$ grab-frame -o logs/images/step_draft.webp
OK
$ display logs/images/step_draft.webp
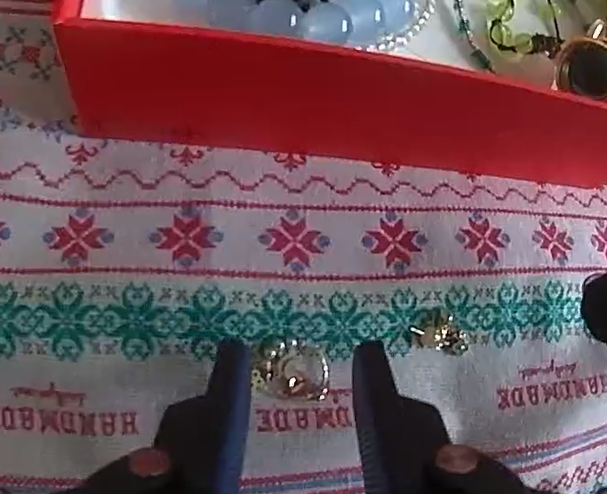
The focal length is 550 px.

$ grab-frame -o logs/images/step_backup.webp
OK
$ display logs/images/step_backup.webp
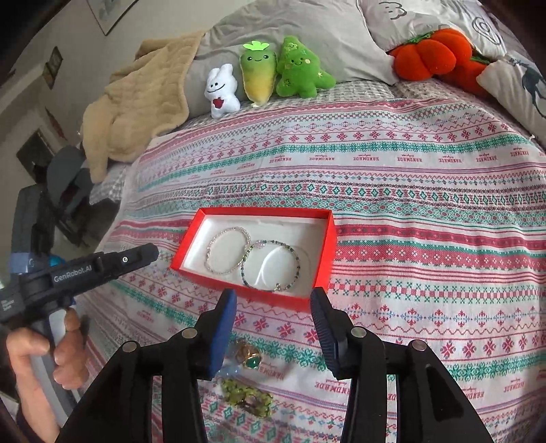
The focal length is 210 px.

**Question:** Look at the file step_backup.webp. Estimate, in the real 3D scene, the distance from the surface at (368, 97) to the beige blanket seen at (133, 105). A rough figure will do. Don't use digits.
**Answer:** Ninety-six centimetres

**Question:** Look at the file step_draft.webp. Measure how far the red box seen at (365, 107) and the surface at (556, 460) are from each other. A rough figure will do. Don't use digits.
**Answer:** Twelve centimetres

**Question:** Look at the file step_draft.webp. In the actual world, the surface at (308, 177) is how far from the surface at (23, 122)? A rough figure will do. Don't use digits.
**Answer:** Eight centimetres

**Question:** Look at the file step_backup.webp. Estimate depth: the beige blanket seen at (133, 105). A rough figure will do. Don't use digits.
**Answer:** Sixty-six centimetres

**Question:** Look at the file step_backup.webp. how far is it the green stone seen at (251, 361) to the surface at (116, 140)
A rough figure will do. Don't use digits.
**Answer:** One hundred ten centimetres

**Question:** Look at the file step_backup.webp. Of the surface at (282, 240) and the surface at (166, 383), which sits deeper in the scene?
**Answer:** The surface at (282, 240)

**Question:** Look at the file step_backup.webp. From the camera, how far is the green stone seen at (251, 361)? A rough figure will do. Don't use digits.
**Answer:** Eighteen centimetres

